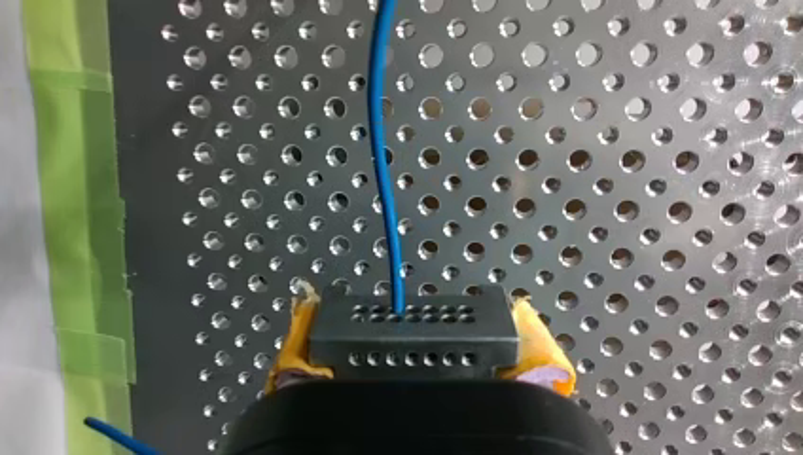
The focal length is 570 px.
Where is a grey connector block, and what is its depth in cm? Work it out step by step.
Position in the image: (449, 340)
Endpoints: (311, 332), (516, 332)
Apparent span = 516 − 311 = 205 px
True span ≈ 4.1 cm
Distance = focal length × true span ÷ apparent span = 570 × 4.1 ÷ 205 = 11.4 cm
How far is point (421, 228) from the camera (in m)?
0.25
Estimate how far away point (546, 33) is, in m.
0.22
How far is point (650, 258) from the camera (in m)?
0.24
